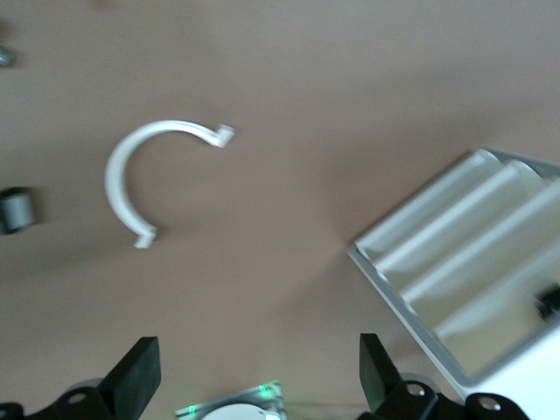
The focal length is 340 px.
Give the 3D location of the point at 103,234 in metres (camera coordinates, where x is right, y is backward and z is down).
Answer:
(-0.242, -0.456, 0.029)

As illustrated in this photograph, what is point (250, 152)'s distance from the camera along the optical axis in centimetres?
46.2

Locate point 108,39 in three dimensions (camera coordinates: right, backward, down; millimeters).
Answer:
(-195, -375, -194)

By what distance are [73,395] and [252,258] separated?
1.384 ft

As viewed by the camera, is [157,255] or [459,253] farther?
[157,255]

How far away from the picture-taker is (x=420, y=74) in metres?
0.476

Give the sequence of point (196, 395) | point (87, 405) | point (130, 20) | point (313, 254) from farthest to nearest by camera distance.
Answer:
point (196, 395) > point (313, 254) > point (130, 20) > point (87, 405)

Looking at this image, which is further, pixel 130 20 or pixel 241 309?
pixel 241 309

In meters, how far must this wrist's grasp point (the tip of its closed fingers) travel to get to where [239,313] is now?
0.413

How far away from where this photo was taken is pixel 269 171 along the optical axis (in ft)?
1.569

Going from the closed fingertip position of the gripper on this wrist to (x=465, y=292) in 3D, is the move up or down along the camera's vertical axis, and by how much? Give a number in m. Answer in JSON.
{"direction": "down", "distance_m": 0.032}

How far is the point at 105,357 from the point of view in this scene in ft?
1.739

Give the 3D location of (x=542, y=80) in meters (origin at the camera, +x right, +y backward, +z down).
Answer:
(0.405, -0.525, -0.207)

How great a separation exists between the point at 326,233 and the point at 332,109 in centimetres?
18.9

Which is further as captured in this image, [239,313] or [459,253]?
[239,313]

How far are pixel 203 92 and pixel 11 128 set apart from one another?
22.1cm

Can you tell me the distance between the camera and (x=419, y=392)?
0.101 m

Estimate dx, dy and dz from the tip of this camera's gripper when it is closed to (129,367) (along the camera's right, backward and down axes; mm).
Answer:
(-46, 41, -6)

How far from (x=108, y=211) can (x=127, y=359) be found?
0.366m

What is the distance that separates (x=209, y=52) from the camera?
40.3cm

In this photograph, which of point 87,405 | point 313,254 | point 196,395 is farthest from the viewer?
point 196,395

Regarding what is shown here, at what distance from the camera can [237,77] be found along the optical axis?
0.421 meters

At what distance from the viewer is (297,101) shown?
0.450 m

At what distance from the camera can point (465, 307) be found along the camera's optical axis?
1.241 ft

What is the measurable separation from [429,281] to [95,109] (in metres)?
0.452

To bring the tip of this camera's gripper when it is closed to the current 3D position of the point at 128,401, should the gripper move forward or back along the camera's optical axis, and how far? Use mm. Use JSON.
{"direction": "back", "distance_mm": 44}
